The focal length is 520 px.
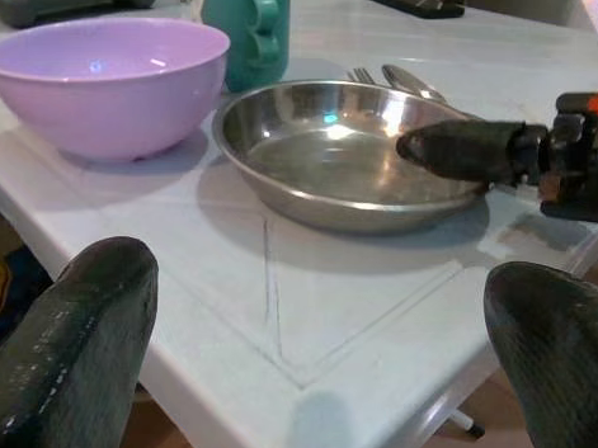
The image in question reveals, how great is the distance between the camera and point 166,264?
23.7 cm

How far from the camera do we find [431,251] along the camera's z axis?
25.4 centimetres

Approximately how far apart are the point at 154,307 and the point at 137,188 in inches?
8.11

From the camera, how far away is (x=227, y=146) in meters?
0.27

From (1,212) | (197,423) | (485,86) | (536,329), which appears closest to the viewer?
(536,329)

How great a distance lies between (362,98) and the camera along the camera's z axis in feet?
1.15

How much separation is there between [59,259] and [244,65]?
20.6 cm

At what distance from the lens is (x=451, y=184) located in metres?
0.30

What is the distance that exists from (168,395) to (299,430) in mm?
66

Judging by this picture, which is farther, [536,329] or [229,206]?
[229,206]

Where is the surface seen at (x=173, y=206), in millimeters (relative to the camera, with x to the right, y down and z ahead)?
(-68, -10, 280)

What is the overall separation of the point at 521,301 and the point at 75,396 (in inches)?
2.80

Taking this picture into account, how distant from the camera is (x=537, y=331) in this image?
0.270 feet

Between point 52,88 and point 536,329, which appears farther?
point 52,88

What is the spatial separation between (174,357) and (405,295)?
0.10 metres

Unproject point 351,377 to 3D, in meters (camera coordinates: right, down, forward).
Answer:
(0.019, 0.056, 0.187)

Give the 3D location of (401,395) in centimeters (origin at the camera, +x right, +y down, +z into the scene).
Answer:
(3.6, 6.0, 18.1)

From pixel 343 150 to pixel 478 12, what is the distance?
0.60 metres

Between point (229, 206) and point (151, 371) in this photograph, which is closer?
point (151, 371)

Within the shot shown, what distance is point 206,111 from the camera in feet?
1.01

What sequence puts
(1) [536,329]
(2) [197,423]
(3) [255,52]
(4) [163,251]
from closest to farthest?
(1) [536,329] → (2) [197,423] → (4) [163,251] → (3) [255,52]

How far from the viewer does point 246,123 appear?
322 millimetres

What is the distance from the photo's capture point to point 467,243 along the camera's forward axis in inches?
10.25
